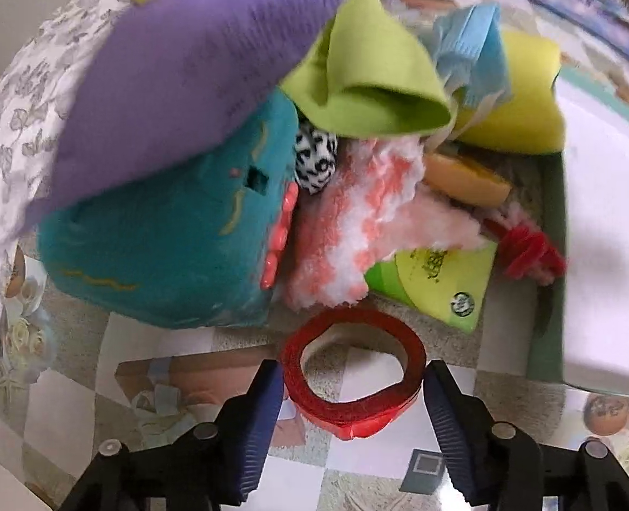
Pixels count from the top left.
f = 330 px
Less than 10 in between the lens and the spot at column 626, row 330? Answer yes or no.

Yes.

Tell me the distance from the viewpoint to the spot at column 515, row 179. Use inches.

Roughly 6.9 in.

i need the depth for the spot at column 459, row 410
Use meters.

Roughly 0.077 m.

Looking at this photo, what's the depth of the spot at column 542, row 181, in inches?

Roughly 6.8 in.

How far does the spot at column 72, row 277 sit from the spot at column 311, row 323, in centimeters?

Roughly 9.6 cm.

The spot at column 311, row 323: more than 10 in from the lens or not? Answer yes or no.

No.

